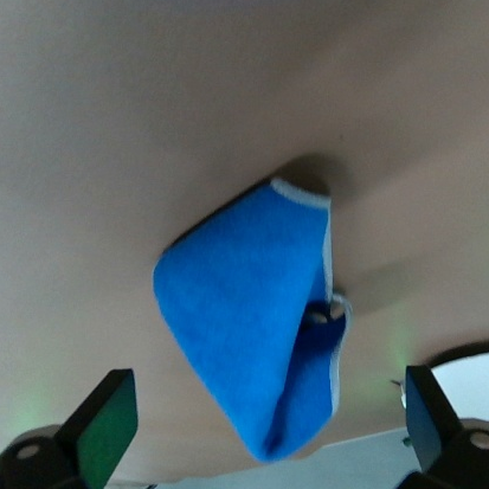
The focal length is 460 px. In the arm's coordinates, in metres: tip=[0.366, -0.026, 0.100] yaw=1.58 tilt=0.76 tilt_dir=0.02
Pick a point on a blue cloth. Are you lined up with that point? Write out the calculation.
Blue cloth: pixel (246, 298)
Spot straight below the gripper: (276, 161)
Offset right in the picture ≈ -0.020 m
Offset up in the picture ≈ -0.069 m
Picture right, in the arm's axes = (cos(yaw), sin(yaw)) = (cos(1.58), sin(1.58)) = (-0.009, 1.000)
Picture up, in the arm's axes = (-sin(yaw), cos(yaw)) = (-1.000, -0.009)
Move = offset right × picture right + offset up × picture up = -0.020 × (-0.009, 1.000) + (-0.069) × (-1.000, -0.009) = (0.069, -0.019) m
New position = tip + move = (0.366, -0.026) + (0.069, -0.019) = (0.435, -0.045) m
Length of the move = √(0.069² + (-0.019)²) = 0.072 m
Lined up (within 0.02 m)? 0.072 ≥ 0.02, so no
